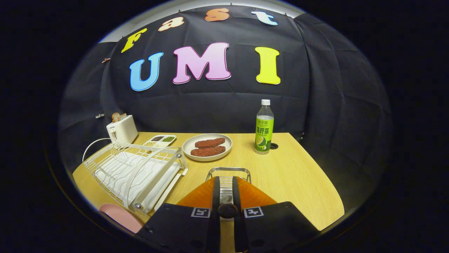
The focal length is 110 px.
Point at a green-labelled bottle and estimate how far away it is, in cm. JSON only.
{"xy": [263, 130], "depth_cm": 36.5}
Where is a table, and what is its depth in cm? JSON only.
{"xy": [297, 175], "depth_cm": 26.3}
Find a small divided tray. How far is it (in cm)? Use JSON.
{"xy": [159, 140], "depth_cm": 52.1}
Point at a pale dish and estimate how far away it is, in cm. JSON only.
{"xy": [187, 146], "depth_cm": 46.3}
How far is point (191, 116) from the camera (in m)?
0.65
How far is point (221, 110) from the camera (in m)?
0.64
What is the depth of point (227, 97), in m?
0.62
